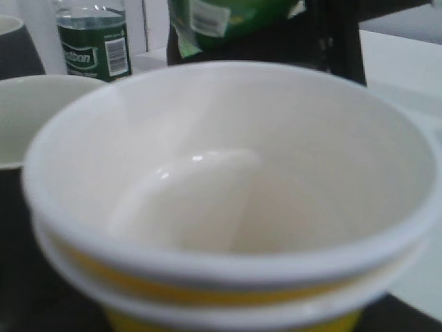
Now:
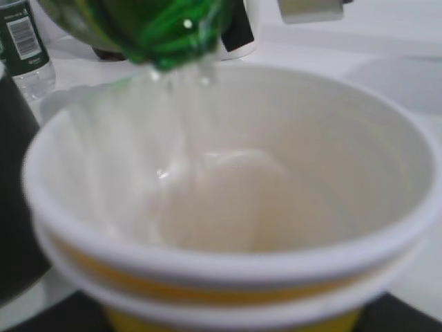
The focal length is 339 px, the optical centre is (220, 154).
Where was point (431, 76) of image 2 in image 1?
out of view
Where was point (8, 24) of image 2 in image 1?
[106, 43]
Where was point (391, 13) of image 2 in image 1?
out of view
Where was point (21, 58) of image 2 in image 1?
[110, 75]
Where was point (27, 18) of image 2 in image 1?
[123, 39]
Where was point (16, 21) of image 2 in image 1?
[113, 41]
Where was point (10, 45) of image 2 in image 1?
[103, 62]
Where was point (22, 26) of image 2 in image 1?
[117, 46]
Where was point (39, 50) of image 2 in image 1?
[126, 69]
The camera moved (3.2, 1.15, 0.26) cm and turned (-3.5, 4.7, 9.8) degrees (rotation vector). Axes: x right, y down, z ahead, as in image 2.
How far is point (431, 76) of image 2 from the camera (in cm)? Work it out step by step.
Match in image 1: out of view, so can't triangulate
Depth ≈ 30.3 cm
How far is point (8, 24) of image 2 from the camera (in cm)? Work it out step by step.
Match in image 1: (106, 43)
Lens distortion: small
With the camera's turn undone = (106, 43) rotated by (3.5, -4.7, -9.8) degrees = (51, 40)
Shift in x = 51 − 8 = 43 px
Pixels from centre = 51 − 220 = -169 px
Depth = (focal length × move right − pixels from centre × move ahead) ÷ shift = (339 × 3.2 − (-169) × 0.26) ÷ 43 = (1084.8 − (-43.94)) ÷ 43 = 1128.74 ÷ 43 = 26.2 cm
